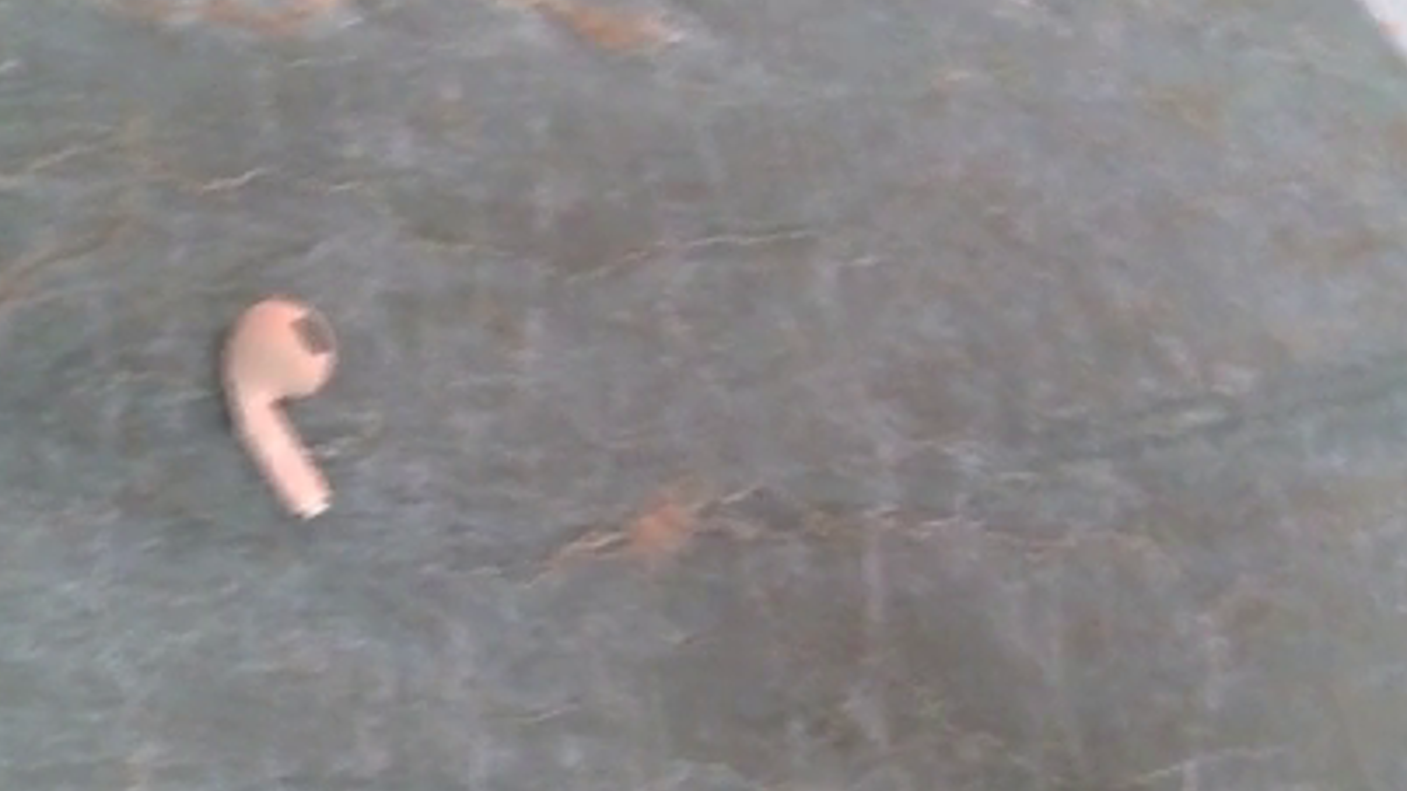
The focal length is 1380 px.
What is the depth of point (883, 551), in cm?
30.3
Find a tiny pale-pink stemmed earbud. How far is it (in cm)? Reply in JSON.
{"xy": [281, 358], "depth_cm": 20.4}
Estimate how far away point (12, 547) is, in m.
0.187
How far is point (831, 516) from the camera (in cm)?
29.4
